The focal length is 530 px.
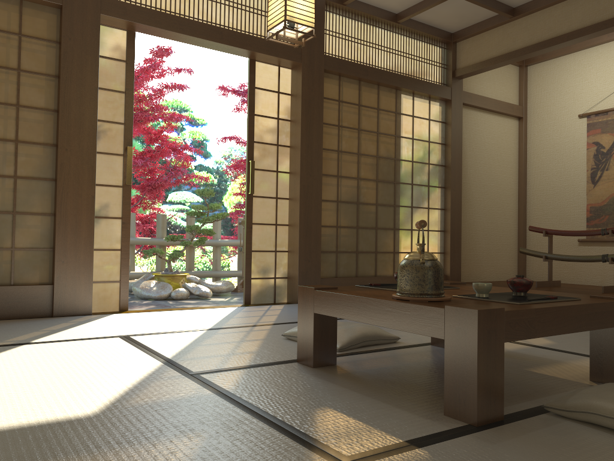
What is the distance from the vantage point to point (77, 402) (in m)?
1.77

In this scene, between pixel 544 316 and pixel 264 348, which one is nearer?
pixel 544 316

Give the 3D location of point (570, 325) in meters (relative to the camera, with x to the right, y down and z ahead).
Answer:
(0.93, 0.33, 1.88)

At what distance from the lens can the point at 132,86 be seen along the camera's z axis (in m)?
4.26

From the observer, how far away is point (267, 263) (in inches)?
194

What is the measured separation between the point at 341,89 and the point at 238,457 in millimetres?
4466

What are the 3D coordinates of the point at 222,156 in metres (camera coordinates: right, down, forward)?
(-1.79, -1.56, 11.20)

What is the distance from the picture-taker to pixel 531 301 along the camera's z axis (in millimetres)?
1911

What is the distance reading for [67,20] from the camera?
3.82 meters

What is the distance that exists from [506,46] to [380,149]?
170 cm

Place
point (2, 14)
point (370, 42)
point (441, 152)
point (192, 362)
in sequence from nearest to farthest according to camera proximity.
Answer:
point (192, 362) → point (2, 14) → point (370, 42) → point (441, 152)

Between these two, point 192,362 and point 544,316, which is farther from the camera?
point 192,362

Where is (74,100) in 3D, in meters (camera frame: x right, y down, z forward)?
(-1.68, -0.94, 3.83)

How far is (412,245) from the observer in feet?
19.1

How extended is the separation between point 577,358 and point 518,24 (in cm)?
404

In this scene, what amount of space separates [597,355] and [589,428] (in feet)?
2.16

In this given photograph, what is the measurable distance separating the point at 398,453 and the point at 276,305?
11.0ft

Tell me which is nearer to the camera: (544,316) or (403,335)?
(544,316)

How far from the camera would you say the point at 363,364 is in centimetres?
240

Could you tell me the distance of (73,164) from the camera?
3.83 metres

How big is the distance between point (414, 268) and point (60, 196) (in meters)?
2.85

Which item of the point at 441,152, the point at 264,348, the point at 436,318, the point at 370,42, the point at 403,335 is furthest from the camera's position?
the point at 441,152

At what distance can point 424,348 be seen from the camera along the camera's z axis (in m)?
2.81
